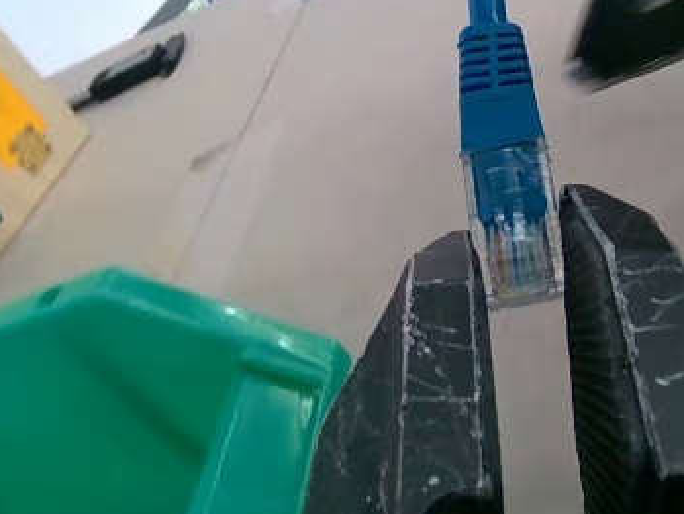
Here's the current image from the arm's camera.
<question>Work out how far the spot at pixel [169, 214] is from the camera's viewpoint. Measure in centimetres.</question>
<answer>39.5 cm</answer>
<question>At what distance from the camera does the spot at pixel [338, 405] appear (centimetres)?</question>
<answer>6.8 cm</answer>
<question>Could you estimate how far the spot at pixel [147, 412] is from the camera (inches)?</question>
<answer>8.6 in</answer>
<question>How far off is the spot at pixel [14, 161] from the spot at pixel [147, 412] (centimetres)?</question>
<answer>33.0 cm</answer>
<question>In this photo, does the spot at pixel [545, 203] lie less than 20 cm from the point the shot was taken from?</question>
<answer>Yes</answer>
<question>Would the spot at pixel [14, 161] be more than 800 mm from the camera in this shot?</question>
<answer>No</answer>
